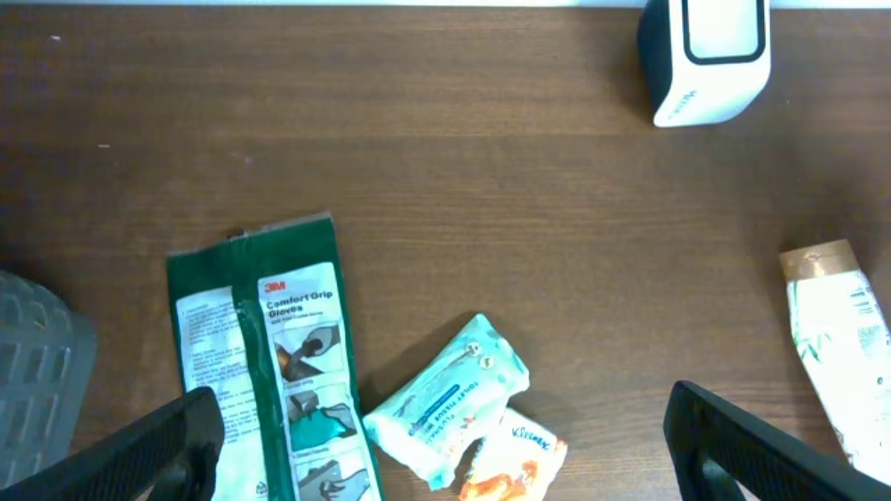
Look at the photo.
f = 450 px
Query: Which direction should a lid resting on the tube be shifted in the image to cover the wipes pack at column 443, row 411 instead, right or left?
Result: left
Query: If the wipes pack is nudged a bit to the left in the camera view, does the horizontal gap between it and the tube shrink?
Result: no
